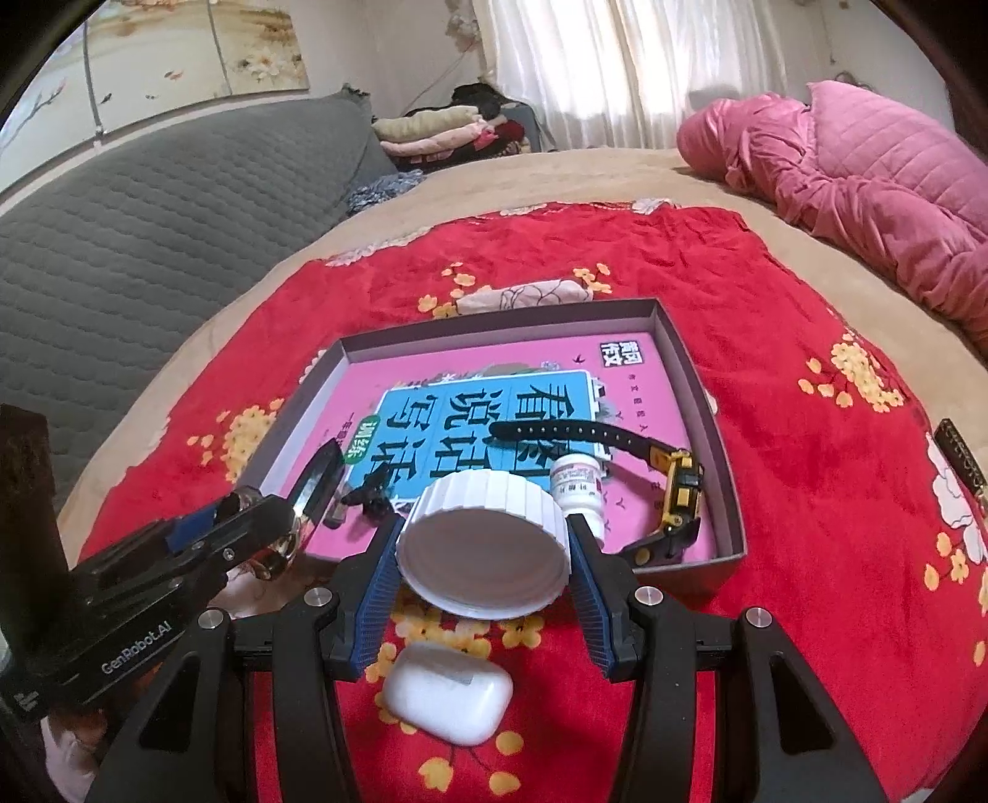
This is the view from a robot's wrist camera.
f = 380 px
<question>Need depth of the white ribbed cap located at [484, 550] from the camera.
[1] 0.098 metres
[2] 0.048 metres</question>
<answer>[1]</answer>
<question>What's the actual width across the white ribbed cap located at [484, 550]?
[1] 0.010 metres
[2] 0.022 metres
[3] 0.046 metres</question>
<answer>[3]</answer>
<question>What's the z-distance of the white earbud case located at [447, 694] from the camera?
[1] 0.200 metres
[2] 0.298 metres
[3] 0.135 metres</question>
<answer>[3]</answer>
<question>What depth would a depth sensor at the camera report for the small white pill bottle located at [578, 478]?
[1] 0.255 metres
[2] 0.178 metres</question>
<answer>[2]</answer>
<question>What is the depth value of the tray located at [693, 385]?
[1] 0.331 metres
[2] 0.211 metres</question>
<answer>[2]</answer>
